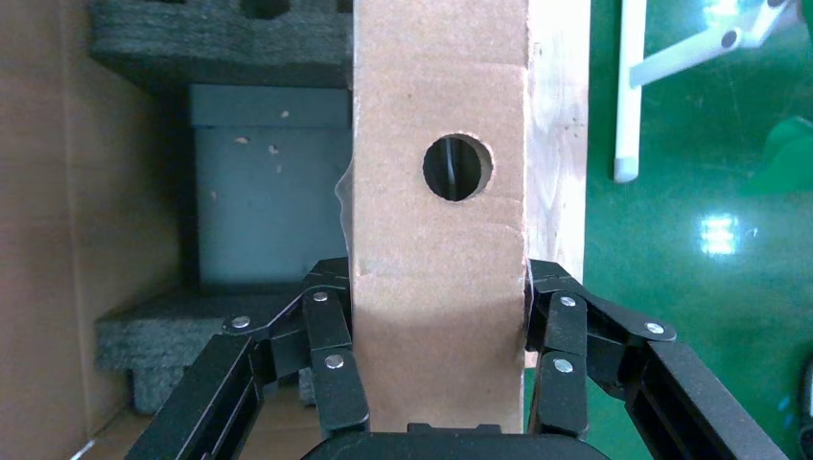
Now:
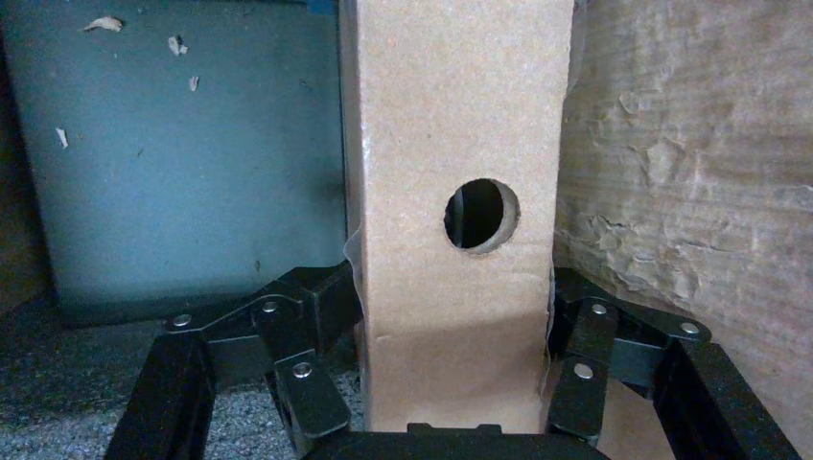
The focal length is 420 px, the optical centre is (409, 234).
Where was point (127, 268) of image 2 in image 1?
[236, 265]
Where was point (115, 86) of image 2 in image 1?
[242, 170]
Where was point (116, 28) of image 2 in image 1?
[246, 142]
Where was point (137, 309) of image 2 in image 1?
[239, 288]
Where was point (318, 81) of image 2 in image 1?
[344, 166]
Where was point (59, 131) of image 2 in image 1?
[213, 192]
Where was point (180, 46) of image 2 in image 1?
[275, 150]
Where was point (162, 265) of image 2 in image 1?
[255, 265]
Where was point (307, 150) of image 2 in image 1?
[336, 203]
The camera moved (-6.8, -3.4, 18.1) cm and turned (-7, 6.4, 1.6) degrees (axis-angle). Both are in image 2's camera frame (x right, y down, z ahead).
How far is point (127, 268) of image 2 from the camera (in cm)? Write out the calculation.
Same point in image 1: (236, 265)
Lens distortion: small
Without the rotation = (236, 265) rotated by (7, -6.4, -1.6) degrees = (179, 220)
Parallax in x = 179 - 127 = 52 px
Pixels from centre = 179 - 409 = -230 px
Depth = (focal length · move right - pixels from centre · move ahead) / parallax = (420 · (-6.8) - (-230) · 18.1) / 52 = (-2856 - (-4163)) / 52 = 1307 / 52 = 25.1 cm
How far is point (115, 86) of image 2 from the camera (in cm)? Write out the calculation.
Same point in image 1: (242, 170)
Lens distortion: small
Without the rotation = (242, 170) rotated by (7, -6.4, -1.6) degrees = (177, 117)
Parallax in x = 177 - 115 = 62 px
Pixels from centre = 177 - 409 = -232 px
Depth = (focal length · move right - pixels from centre · move ahead) / parallax = (420 · (-6.8) - (-232) · 18.1) / 62 = (-2856 - (-4199.2)) / 62 = 1343.2 / 62 = 21.7 cm
